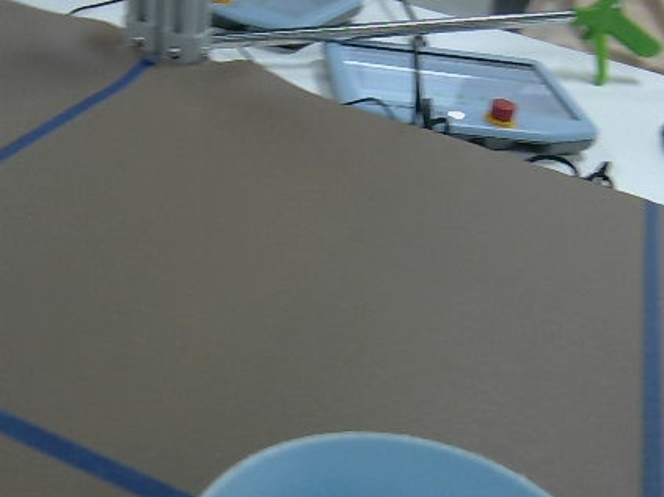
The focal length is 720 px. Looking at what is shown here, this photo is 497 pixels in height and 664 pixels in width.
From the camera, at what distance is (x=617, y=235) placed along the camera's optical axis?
0.50 m

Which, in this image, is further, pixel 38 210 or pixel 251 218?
pixel 251 218

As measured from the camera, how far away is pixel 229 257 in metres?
0.40

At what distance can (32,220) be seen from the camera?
1.294ft

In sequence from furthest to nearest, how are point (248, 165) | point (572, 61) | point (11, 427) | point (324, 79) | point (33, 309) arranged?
point (572, 61) > point (324, 79) > point (248, 165) > point (33, 309) > point (11, 427)

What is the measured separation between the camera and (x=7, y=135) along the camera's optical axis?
18.12 inches

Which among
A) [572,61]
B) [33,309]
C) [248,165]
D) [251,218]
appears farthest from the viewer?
[572,61]

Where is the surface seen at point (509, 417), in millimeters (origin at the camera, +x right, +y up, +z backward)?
(84, -80, -342)

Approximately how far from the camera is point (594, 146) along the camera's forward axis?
0.86 m

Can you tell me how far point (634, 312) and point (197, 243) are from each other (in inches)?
10.18

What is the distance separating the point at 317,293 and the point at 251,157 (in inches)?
5.66

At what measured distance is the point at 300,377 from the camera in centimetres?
33.8

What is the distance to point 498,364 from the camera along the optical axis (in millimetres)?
372

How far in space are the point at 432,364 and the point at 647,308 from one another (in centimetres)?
15.8

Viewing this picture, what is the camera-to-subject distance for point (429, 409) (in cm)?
33.5

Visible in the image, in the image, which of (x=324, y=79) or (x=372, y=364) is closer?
(x=372, y=364)

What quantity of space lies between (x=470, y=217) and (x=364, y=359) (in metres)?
0.17

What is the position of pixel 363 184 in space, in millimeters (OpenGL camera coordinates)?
(21, 43, -493)

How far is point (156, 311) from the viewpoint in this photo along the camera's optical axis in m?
0.35

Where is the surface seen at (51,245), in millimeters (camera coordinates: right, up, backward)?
(-149, 2, -380)

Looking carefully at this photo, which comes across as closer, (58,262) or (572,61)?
(58,262)

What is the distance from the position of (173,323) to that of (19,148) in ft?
0.61

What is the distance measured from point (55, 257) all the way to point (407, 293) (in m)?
0.19
